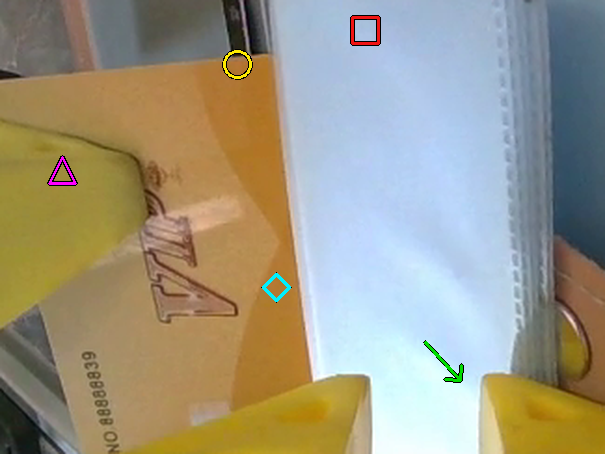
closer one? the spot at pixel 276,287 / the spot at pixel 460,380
the spot at pixel 460,380
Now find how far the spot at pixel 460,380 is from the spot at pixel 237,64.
63 millimeters
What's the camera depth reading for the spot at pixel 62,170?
128 millimeters
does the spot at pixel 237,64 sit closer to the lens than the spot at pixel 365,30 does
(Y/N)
N
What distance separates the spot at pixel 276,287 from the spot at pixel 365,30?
58 millimeters
